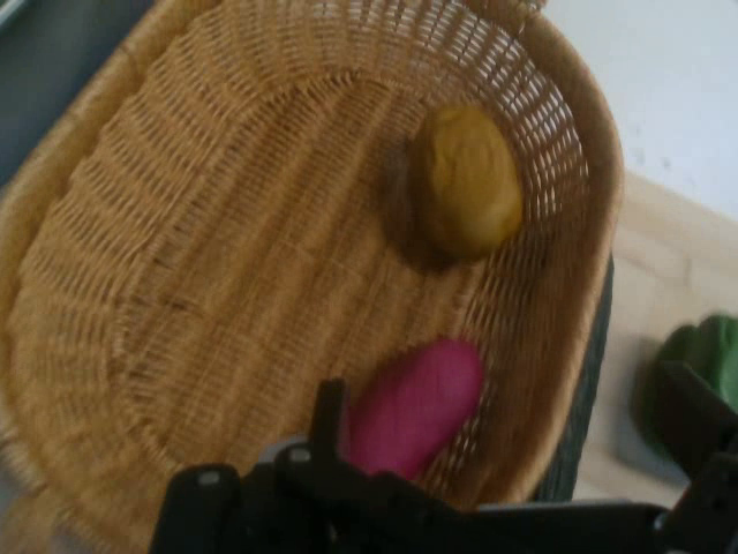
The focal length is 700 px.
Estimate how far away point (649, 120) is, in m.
0.49
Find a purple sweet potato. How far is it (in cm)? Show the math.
Position in the image: (416, 404)
Edges: (377, 375), (450, 439)
Apparent span = √((450 − 377)² + (439 − 375)²) = 97 px
True span ≈ 4.8 cm
Depth = focal length × true span / apparent span = 700 × 4.8 / 97 = 34.6 cm
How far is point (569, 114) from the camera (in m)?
0.41
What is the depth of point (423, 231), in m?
0.39
